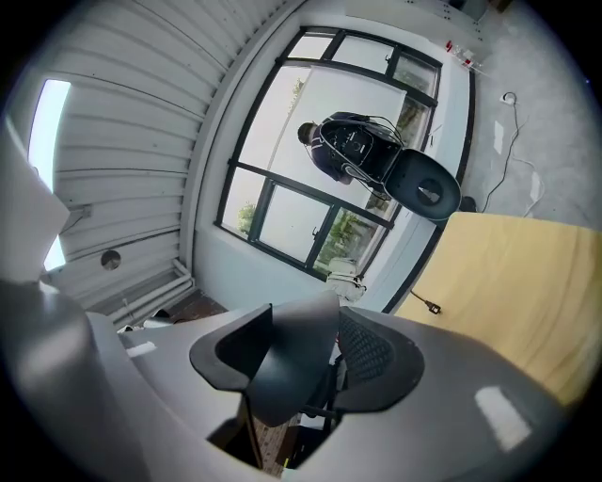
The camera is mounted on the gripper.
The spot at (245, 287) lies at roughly 1.74 m from the camera.
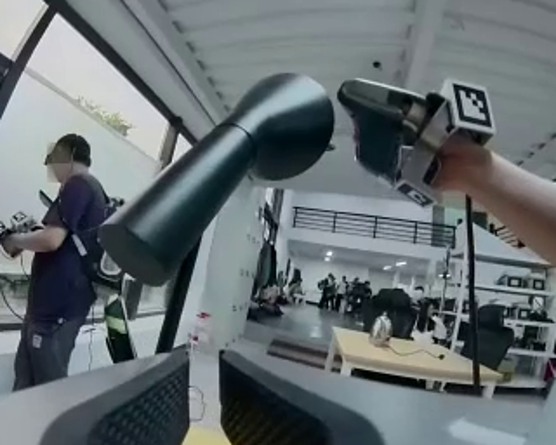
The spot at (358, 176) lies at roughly 4.46 m from the camera.
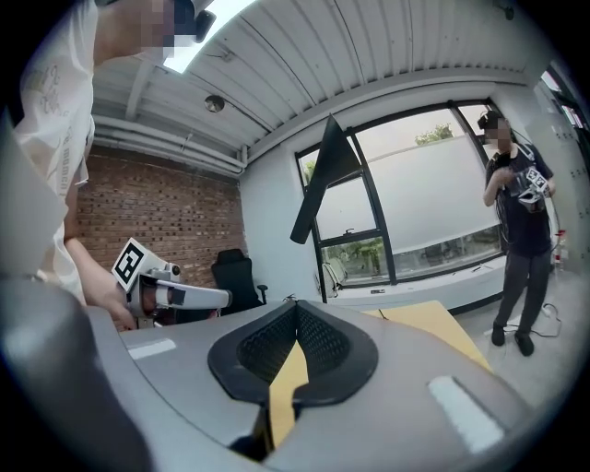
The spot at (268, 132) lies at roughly 1.91 m from the camera.
